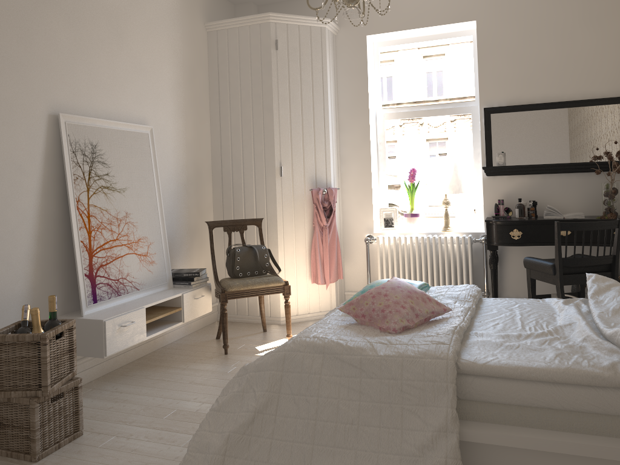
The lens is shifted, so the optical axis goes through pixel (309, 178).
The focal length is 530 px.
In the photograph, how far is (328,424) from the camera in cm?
196

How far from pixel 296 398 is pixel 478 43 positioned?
11.4 feet

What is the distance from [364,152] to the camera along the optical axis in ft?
15.9

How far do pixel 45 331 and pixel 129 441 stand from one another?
63 centimetres

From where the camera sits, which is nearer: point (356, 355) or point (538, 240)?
point (356, 355)

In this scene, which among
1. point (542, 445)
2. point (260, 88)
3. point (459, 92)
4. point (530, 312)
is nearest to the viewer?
point (542, 445)

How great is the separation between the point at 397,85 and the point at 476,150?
0.95 m

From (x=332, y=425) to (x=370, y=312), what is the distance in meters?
0.54

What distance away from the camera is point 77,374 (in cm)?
314

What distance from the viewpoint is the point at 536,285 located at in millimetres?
4328

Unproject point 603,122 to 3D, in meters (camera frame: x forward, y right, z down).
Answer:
(4.15, 2.29, -0.44)

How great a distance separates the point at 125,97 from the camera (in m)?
3.65

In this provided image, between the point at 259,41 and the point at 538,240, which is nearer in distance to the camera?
the point at 538,240

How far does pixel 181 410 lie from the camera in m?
2.76

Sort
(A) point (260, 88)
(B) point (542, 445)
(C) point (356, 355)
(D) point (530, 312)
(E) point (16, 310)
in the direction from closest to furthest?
(B) point (542, 445), (C) point (356, 355), (D) point (530, 312), (E) point (16, 310), (A) point (260, 88)

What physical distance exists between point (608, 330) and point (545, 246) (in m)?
2.42

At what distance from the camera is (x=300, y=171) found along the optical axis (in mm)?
4534

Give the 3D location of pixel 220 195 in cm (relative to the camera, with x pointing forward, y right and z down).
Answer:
(463, -78, 15)

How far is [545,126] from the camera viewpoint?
4.30m

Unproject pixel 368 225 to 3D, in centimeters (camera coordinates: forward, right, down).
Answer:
(483, 53, 42)

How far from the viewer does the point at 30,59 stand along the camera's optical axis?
2.93m

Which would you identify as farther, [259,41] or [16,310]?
[259,41]

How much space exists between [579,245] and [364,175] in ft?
5.97
